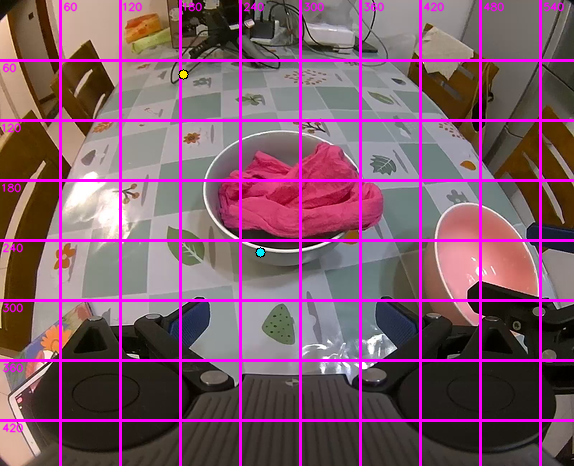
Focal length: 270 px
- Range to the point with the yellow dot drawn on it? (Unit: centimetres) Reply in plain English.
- From the lens, the point with the yellow dot drawn on it is about 53.7cm away.
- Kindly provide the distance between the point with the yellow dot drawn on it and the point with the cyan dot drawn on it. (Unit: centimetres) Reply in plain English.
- Taking depth into account, the point with the yellow dot drawn on it and the point with the cyan dot drawn on it are 57.8cm apart.
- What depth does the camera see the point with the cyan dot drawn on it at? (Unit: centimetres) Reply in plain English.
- The point with the cyan dot drawn on it sits 22.2cm from the camera.
